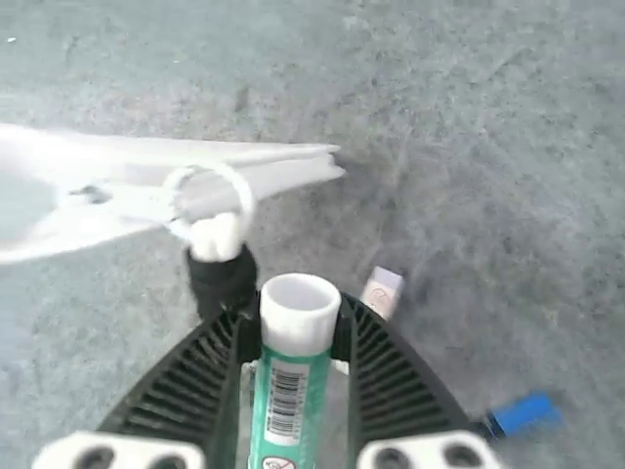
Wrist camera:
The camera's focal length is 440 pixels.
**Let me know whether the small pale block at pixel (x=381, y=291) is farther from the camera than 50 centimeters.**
No.

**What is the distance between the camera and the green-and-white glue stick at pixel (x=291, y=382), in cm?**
Depth: 12.1 centimeters.

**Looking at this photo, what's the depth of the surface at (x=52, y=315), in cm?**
Around 38.3 centimeters.

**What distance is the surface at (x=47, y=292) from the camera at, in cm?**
Close to 39.6 centimeters.

